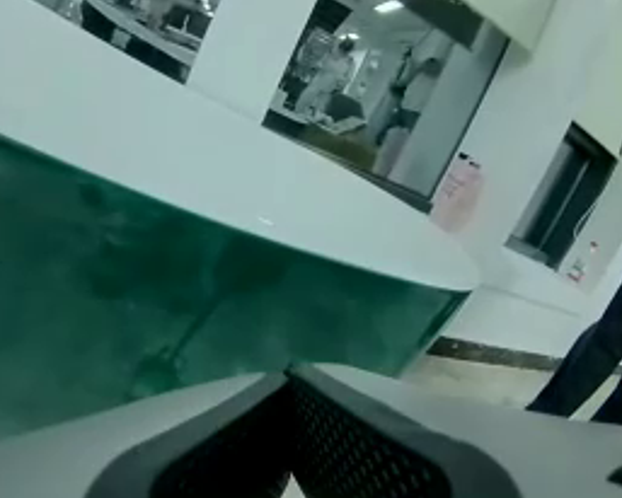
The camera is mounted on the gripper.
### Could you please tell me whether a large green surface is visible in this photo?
Yes, it is.

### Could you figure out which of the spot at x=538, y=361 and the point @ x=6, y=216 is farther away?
The spot at x=538, y=361.

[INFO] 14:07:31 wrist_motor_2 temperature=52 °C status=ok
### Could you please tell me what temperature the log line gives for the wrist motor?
52 °C

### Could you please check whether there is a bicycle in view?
No, there isn't.

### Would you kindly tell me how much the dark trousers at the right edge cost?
I'm sorry, but I can't tell their price from the photo.

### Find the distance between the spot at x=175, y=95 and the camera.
About 68.0 cm.

